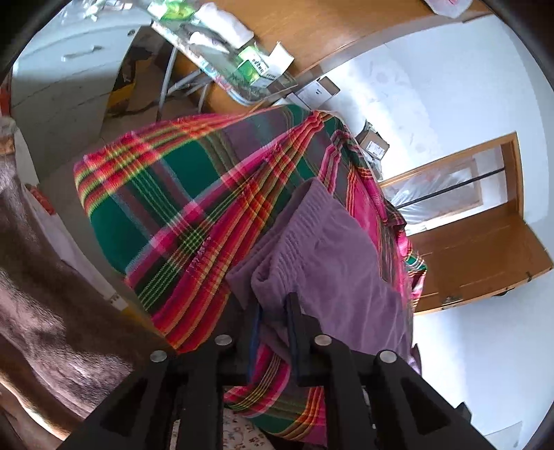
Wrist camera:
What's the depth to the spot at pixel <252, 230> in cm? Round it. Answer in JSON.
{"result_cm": 16}
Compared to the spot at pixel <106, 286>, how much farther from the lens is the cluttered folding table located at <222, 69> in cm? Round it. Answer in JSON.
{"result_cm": 10}
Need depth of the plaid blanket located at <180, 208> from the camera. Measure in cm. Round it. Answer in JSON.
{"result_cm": 12}
